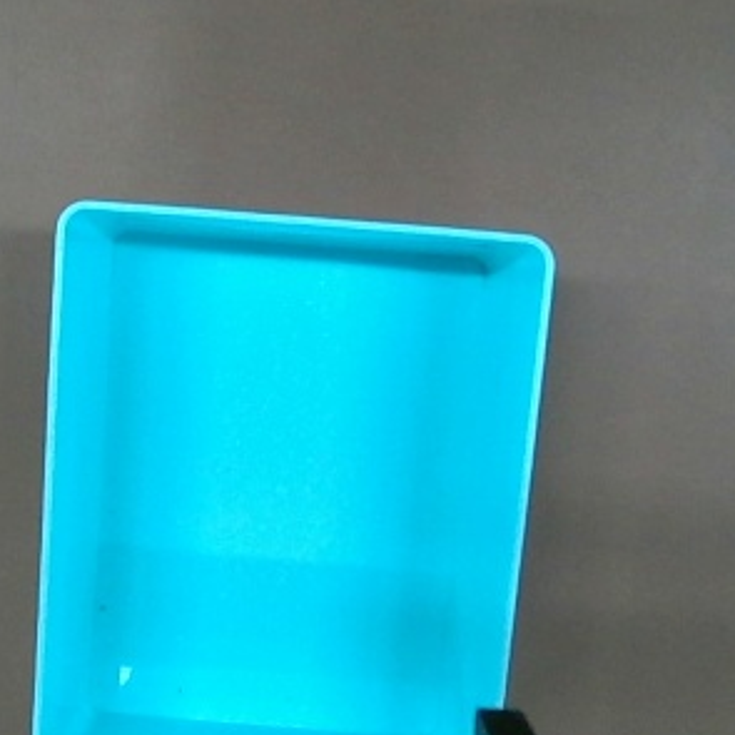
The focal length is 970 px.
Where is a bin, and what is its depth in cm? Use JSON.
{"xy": [295, 524], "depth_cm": 58.7}
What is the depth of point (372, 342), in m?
0.57
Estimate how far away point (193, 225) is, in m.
0.51
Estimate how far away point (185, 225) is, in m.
0.51
